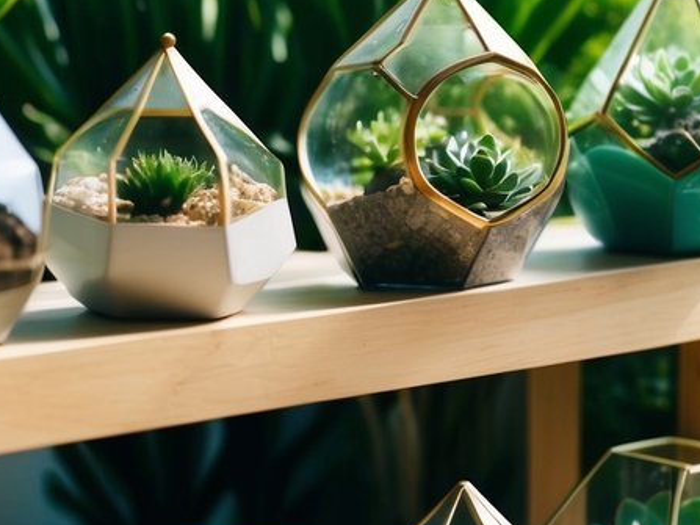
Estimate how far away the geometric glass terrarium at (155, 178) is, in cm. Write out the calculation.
Opposite edges: (248, 126), (80, 304)
True size ≈ 17.0 cm
Apparent size = √((248 - 80)² + (304 - 126)²) = 245 px
Focal length ≈ 2110 px
Distance from the camera = focal length · true size / apparent size = 2110 · 17.0 / 245 = 146.4 cm
